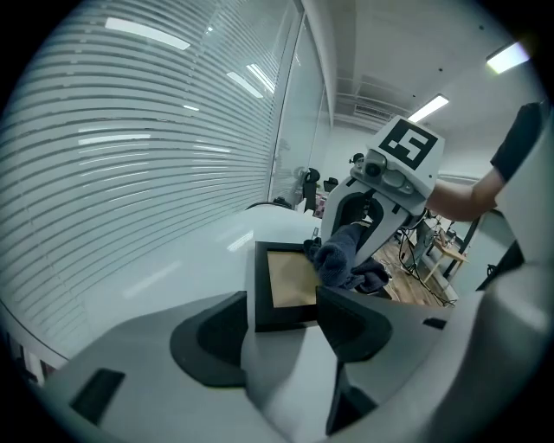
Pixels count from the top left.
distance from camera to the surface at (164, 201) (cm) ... 28
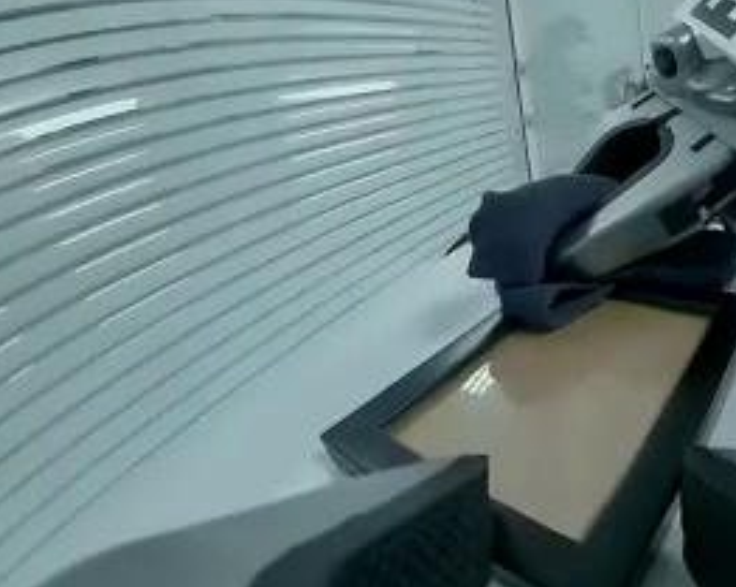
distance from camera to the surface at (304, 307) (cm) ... 49
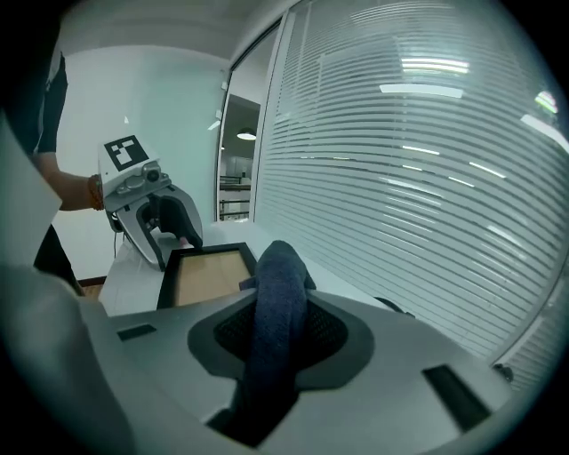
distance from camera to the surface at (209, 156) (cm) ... 121
